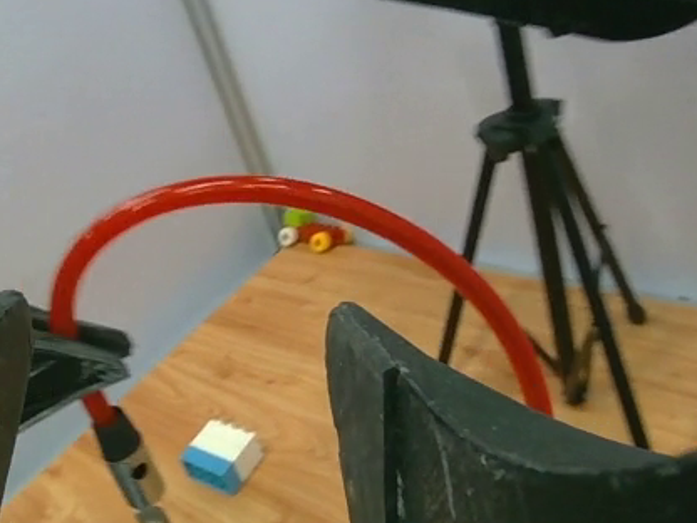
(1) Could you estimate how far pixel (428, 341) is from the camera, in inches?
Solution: The distance between the lens and pixel (428, 341) is 33.6in.
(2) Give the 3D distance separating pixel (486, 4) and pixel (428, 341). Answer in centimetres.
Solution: The distance of pixel (486, 4) from pixel (428, 341) is about 48.2cm.
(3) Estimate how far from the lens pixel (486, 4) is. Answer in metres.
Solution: The distance between the lens and pixel (486, 4) is 0.437m.
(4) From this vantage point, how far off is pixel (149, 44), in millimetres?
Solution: From the lens, pixel (149, 44) is about 925mm away.
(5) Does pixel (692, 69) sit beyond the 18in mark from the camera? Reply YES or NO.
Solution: YES
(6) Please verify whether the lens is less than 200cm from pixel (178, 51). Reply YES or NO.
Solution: YES
